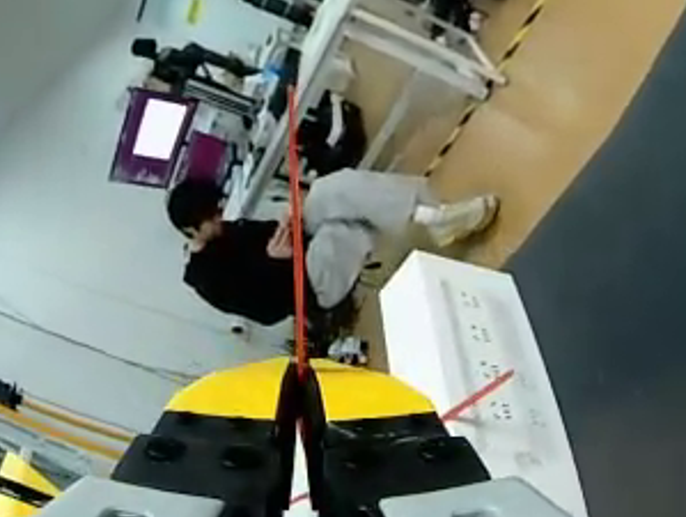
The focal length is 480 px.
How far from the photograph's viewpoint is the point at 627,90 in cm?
119.1

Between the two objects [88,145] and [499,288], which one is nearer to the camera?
[499,288]

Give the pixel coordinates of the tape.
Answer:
(297,283)

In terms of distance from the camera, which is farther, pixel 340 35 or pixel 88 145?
pixel 88 145

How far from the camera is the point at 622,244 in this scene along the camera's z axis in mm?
320

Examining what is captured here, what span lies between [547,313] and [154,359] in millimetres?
2682

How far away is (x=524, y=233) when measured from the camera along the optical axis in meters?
1.54

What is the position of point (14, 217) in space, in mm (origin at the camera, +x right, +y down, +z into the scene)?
(-2243, -177, 2782)

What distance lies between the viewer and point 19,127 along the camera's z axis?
3302 millimetres

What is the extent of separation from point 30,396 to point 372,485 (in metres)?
2.69

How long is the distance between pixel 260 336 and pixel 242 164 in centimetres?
121.5

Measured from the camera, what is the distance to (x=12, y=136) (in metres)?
3.20

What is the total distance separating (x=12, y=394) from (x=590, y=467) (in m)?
2.16

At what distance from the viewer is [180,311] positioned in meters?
2.99

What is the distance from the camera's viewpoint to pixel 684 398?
0.24 m

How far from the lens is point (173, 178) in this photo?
2618 millimetres

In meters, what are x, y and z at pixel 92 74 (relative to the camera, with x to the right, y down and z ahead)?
(-2.584, -1.803, 4.241)

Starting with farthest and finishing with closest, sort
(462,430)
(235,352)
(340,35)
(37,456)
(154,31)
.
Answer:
(154,31) → (235,352) → (37,456) → (340,35) → (462,430)
